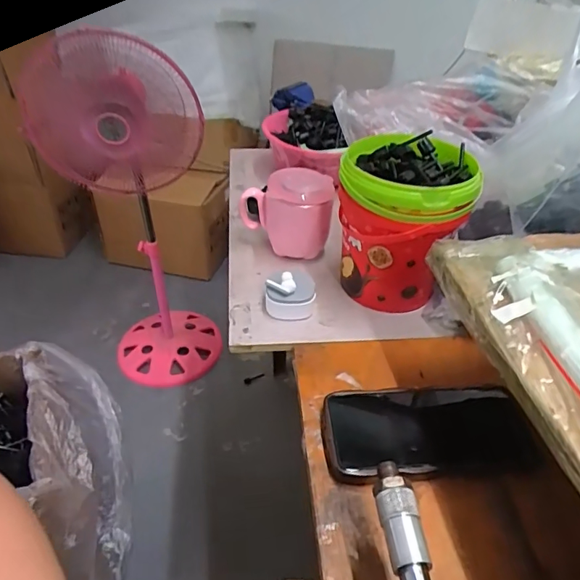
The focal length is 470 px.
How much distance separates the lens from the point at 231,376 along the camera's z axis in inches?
53.69

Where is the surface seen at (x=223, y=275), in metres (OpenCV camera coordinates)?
(-0.237, -0.053, 1.690)

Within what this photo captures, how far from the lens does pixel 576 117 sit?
0.48m

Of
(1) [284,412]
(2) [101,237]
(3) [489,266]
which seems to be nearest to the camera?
(3) [489,266]

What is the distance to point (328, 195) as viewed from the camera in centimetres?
54.3

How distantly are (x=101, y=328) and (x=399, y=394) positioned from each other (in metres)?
1.36

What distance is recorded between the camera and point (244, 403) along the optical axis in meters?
1.30

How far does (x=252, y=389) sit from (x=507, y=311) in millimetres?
1090

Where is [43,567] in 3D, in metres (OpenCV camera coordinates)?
(-0.151, 0.170, 0.290)

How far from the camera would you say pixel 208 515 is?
1.09m

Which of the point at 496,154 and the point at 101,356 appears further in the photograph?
the point at 101,356

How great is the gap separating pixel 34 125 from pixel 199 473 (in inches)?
34.13

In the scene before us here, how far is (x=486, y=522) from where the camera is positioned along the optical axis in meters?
0.35

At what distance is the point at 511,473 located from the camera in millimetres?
367

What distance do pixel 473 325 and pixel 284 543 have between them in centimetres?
90.6

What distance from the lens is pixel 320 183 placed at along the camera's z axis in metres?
0.56

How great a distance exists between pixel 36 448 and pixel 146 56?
2.280 feet

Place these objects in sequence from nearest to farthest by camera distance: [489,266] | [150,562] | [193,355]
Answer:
[489,266]
[150,562]
[193,355]

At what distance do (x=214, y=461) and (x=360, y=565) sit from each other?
92.0cm

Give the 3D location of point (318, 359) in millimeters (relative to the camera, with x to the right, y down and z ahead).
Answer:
(28, 67, 462)

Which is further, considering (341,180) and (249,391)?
(249,391)

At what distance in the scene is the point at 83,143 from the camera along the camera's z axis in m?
1.03

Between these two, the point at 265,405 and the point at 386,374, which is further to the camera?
the point at 265,405
